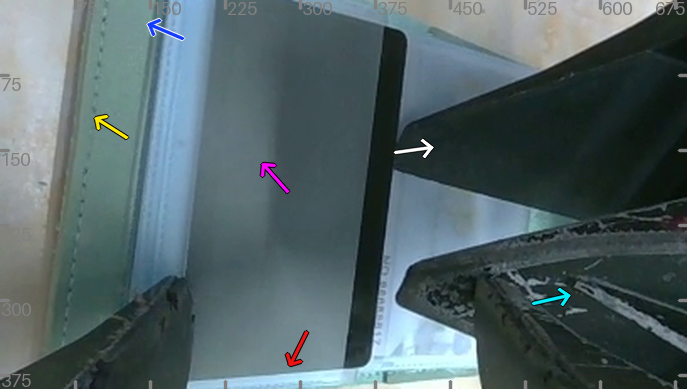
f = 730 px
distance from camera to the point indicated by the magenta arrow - 0.174 m
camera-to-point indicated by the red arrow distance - 0.186 m
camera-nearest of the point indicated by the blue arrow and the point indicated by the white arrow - the point indicated by the blue arrow
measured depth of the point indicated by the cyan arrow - 0.149 m
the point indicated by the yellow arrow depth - 0.145 m
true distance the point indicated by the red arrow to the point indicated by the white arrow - 0.067 m
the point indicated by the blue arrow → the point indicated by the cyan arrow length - 0.103 m
